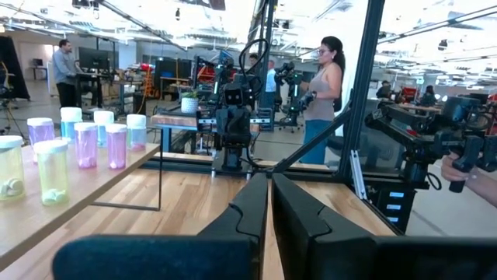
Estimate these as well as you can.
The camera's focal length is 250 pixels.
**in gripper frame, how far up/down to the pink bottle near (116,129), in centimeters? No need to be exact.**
down: 4 centimeters

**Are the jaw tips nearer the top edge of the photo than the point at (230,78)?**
no

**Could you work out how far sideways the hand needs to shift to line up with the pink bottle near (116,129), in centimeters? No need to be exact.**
left: 19 centimeters

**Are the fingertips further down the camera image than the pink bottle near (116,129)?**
yes

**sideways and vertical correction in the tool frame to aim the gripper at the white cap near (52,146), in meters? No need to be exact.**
left: 0.20 meters, down: 0.03 meters

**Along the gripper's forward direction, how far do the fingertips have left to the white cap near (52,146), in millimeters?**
127 millimeters

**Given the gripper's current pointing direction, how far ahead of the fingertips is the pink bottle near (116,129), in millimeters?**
228 millimeters

